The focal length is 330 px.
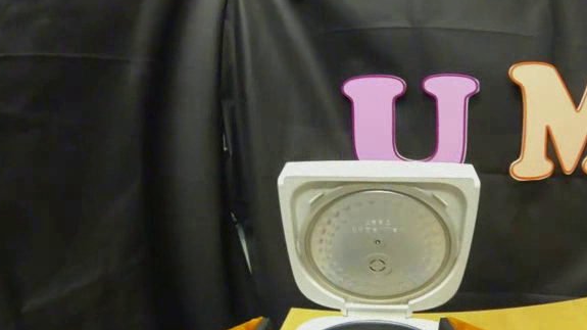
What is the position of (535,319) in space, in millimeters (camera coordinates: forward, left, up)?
(472, -495, -373)

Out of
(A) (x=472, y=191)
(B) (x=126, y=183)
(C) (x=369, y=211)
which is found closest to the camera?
(A) (x=472, y=191)

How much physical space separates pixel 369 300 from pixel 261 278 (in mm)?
427

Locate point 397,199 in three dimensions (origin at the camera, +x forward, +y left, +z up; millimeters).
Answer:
(338, -112, -43)

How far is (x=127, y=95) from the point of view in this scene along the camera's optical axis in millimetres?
518

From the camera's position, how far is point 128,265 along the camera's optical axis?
50.1 cm

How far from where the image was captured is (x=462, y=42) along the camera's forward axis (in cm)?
58.6

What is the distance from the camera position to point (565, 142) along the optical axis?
52.3cm

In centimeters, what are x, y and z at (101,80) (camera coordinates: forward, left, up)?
(47.0, 33.4, 16.3)

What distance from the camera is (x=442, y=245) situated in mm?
346

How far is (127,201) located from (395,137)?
55.8cm

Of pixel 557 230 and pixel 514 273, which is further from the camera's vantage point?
pixel 514 273

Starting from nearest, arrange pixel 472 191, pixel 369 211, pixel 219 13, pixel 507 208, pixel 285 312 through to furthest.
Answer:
pixel 472 191, pixel 369 211, pixel 507 208, pixel 219 13, pixel 285 312

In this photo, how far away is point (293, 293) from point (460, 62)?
0.721m

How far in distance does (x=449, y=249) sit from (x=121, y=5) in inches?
27.20

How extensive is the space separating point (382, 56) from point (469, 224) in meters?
0.493

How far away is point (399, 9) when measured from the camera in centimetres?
63.1

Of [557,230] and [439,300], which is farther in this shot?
[557,230]

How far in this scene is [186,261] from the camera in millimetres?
657

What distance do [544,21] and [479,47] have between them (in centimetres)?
18.9

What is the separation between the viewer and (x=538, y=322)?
46.0 cm

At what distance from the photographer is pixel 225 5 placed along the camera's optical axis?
2.243ft

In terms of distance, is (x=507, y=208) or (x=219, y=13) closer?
(x=507, y=208)
